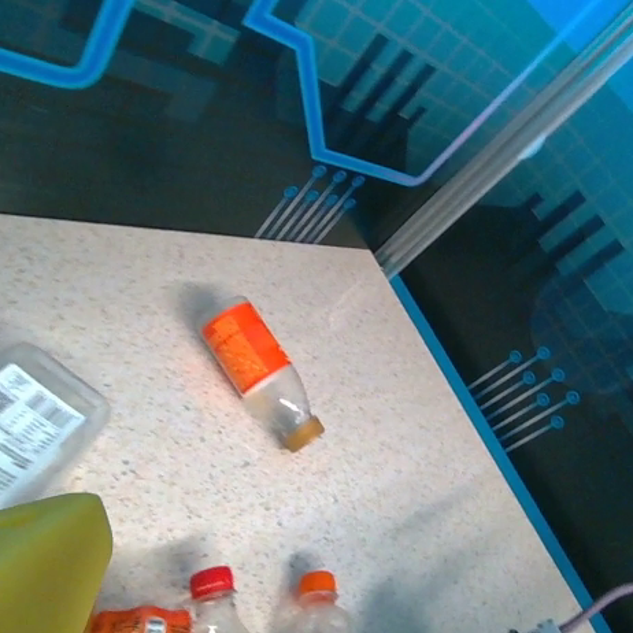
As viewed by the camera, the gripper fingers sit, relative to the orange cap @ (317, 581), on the right.
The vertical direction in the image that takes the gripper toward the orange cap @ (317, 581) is down.
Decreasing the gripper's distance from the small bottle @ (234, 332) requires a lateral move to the left.
